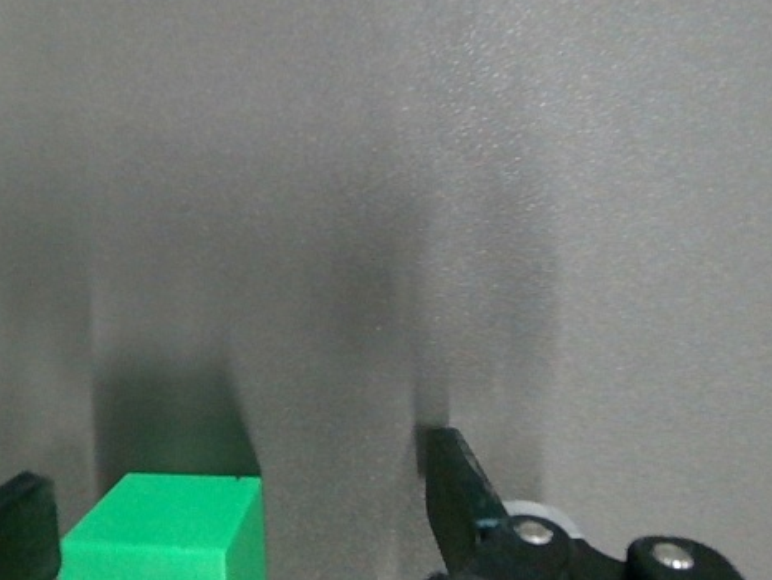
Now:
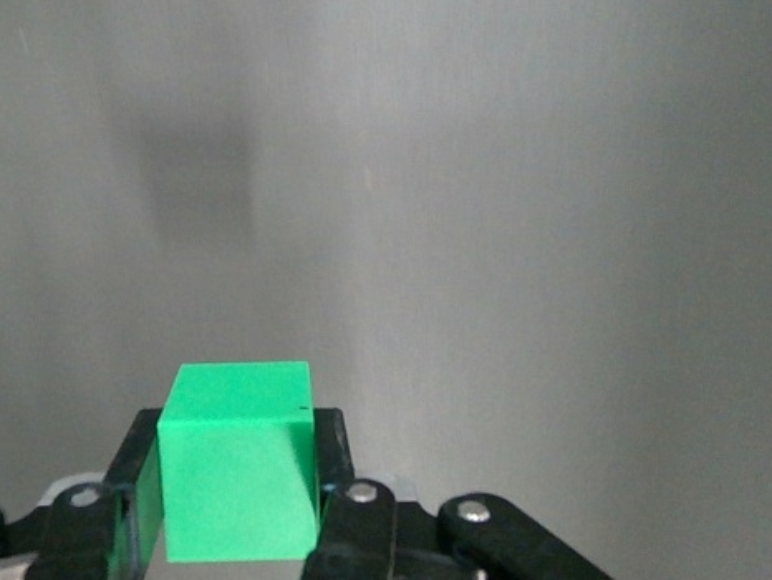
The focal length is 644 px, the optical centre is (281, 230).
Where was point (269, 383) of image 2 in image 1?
moved
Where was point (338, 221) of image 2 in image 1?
out of view
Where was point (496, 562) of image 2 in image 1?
on the gripper
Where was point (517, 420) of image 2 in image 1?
out of view
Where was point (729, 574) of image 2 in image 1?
out of view
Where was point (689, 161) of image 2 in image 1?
out of view
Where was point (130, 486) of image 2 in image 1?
on the gripper
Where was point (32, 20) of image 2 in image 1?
out of view
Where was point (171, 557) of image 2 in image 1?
moved
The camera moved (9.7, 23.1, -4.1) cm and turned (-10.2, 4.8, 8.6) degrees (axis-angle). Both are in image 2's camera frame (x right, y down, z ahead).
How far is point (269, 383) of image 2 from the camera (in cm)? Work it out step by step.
Match in image 1: it moved, so can't triangulate
Depth ≈ 15.5 cm
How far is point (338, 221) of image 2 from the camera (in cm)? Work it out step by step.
Match in image 1: out of view, so can't triangulate
Depth ≈ 24.6 cm
